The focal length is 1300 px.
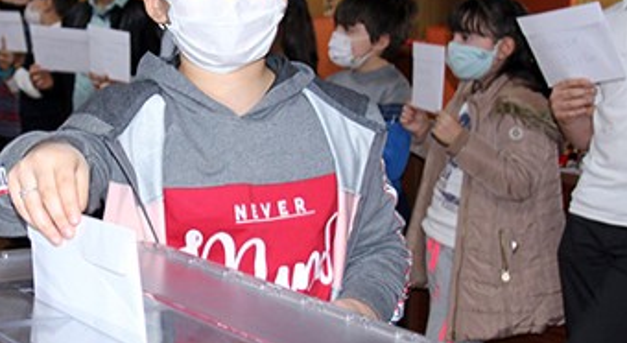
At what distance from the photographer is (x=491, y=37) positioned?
3490 mm

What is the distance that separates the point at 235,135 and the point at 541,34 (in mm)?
1607

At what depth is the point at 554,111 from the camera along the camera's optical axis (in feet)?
10.6

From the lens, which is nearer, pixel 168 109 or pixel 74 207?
pixel 74 207

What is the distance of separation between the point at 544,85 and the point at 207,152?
1949mm

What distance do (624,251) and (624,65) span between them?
429mm

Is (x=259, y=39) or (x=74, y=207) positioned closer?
(x=74, y=207)

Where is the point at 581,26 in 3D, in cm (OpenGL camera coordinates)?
(61, 33, -302)

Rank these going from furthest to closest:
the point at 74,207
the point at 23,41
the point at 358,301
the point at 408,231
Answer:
the point at 23,41 > the point at 408,231 > the point at 358,301 > the point at 74,207

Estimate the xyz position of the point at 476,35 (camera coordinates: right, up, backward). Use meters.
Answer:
(0.43, 0.36, -3.50)

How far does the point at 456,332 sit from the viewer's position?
3361mm

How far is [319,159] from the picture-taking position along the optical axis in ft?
5.67

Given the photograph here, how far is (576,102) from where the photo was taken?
10.4 feet

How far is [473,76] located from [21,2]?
11.6ft

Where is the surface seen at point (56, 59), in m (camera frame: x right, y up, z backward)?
(-1.01, 0.44, -5.05)

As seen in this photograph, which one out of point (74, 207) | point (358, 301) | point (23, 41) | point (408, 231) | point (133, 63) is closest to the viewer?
point (74, 207)

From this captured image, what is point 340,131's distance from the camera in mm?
1764

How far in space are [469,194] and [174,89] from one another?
1.77 meters

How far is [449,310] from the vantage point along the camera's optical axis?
11.3 feet

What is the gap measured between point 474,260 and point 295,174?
172 centimetres

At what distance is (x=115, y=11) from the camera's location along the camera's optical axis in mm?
4971

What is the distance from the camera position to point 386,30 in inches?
161
